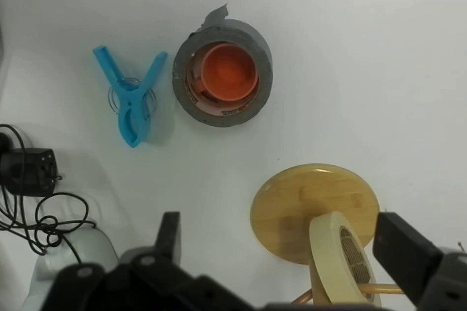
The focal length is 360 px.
Leave the leftmost of the two items and take the other. Which one gets taken, the grey masking tape at (216, 113) or the blue clip at (133, 114)? -> The grey masking tape.
If a laser dot intended for the blue clip at (133, 114) fell on the grey masking tape at (216, 113), would the dot be off to the right or left of where it should be? -> Right.
